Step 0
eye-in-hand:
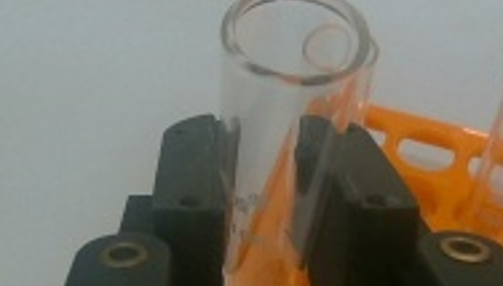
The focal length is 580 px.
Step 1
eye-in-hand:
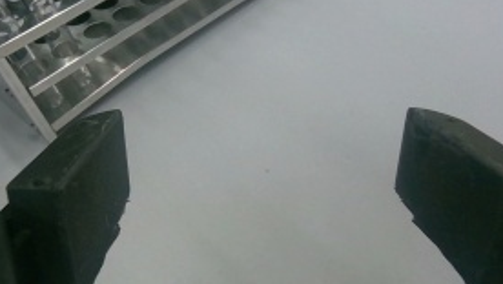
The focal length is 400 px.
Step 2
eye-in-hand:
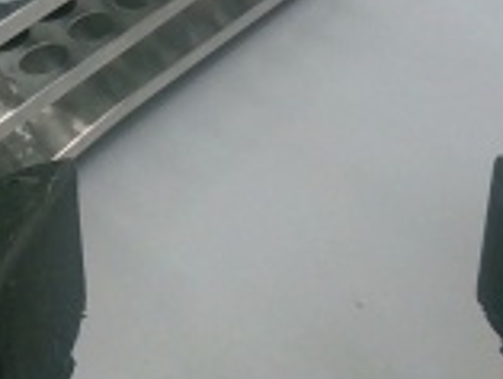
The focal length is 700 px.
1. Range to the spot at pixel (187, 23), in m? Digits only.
0.288
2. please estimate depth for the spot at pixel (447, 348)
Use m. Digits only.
0.202
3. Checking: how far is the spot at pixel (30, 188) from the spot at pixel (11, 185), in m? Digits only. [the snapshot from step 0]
0.009
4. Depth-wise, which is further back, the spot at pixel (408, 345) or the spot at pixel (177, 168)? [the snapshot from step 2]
spot at pixel (177, 168)
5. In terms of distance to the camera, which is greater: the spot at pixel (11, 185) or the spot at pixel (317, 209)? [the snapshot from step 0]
spot at pixel (11, 185)
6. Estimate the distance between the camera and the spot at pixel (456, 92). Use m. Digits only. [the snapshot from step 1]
0.254
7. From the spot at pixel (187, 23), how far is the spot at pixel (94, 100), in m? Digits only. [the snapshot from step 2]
0.053
